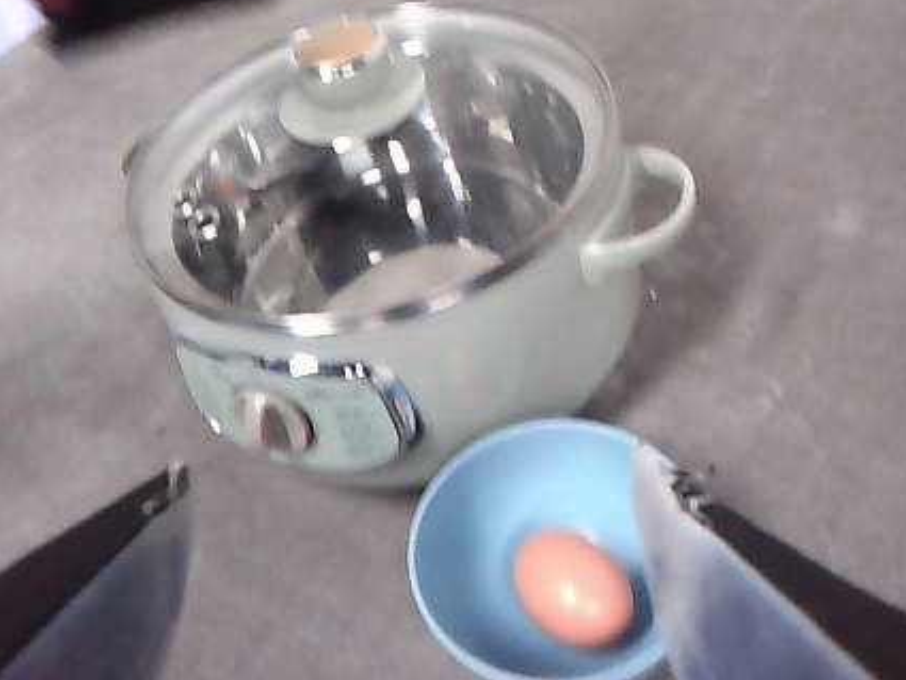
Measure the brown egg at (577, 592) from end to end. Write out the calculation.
Actual span ≈ 5.3 cm
Edges: (517, 552), (627, 625)
Span in the image = sqrt((627 - 517)^2 + (625 - 552)^2) = 132 px
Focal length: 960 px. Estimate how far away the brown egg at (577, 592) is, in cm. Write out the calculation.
Distance from the camera = focal length * actual span / span in the image = 960 * 5.3 / 132 = 38.5 cm
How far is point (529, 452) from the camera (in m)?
0.426
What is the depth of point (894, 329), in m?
0.489
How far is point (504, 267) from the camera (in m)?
0.381
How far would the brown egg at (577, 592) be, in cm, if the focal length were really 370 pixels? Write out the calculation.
Distance from the camera = focal length * actual span / span in the image = 370 * 5.3 / 132 = 14.9 cm
